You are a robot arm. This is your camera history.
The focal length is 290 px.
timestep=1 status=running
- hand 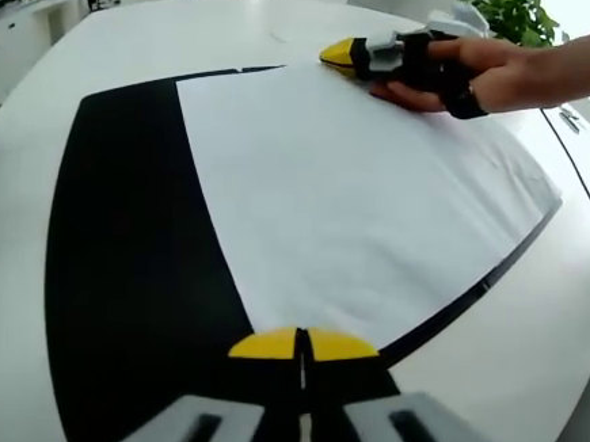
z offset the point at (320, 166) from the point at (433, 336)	0.07 metres
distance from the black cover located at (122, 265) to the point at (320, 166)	0.14 metres
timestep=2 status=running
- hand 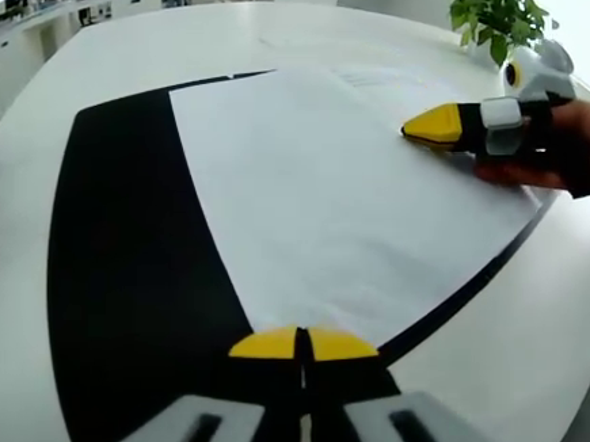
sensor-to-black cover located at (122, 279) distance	0.13 metres
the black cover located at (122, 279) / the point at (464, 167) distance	0.27 metres
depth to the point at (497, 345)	0.13 metres
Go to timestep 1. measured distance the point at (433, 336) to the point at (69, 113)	0.36 metres
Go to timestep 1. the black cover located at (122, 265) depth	0.13 metres
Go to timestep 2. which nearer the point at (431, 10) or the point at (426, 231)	the point at (426, 231)
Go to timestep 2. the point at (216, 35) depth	0.43 metres
